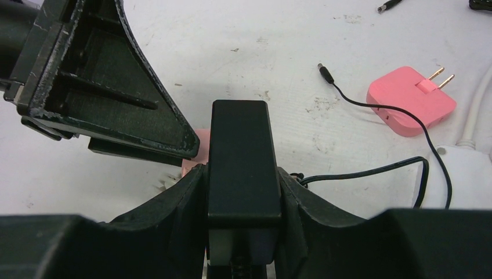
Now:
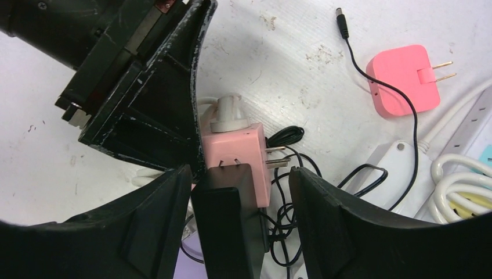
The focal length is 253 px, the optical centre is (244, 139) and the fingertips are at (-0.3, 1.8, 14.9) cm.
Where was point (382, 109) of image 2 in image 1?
[402, 128]
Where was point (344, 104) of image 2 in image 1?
[361, 138]
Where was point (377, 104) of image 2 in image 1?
[394, 125]
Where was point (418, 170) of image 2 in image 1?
[479, 168]
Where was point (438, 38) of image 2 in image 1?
[418, 59]
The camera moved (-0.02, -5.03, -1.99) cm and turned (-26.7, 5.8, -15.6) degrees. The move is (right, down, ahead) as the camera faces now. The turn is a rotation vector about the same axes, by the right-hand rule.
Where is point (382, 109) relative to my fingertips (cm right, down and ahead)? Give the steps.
Same point in image 1: (402, 128)
Lens distortion: small
Corrected for the turn = (402, 128) rotated by (26.7, -5.8, 15.6) degrees = (395, 49)
Disparity in y = 49 - 109 = -60 px
Pixels from centre = 49 - 139 = -90 px
Depth = (focal length · move down - pixels from centre · move ahead) / disparity = (253 · (-5.03) - (-90) · (-1.99)) / (-60) = (-1272.59 - 179.1) / (-60) = -1451.69 / (-60) = 24.2 cm
Right of the camera ≈ 13.4 cm
Down from the camera ≈ -2.8 cm
Offset = (right, down, depth) - fingertips = (13.4, -2.8, 24.2) - (-0.3, 1.8, 14.9) = (13.7, -4.6, 9.3) cm
Is that point where the fingertips would close? no
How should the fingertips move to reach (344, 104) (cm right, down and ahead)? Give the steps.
Same point in image 1: (361, 138)
Lens distortion: small
Corrected for the turn = (361, 138) rotated by (26.7, -5.8, 15.6) degrees = (352, 47)
Disparity in y = 47 - 104 = -57 px
Pixels from centre = 47 - 139 = -92 px
Depth = (focal length · move down - pixels from centre · move ahead) / disparity = (253 · (-5.03) - (-92) · (-1.99)) / (-57) = (-1272.59 - 183.08) / (-57) = -1455.67 / (-57) = 25.5 cm
Right of the camera = (x - centre x) · depth / focal length = (344 - 244) · 25.5 / 253 = 10.1 cm
Down from the camera = (y - centre y) · depth / focal length = (104 - 139) · 25.5 / 253 = -3.5 cm
Offset = (right, down, depth) - fingertips = (10.1, -3.5, 25.5) - (-0.3, 1.8, 14.9) = (10.4, -5.3, 10.6) cm
Is that point where the fingertips would close? no
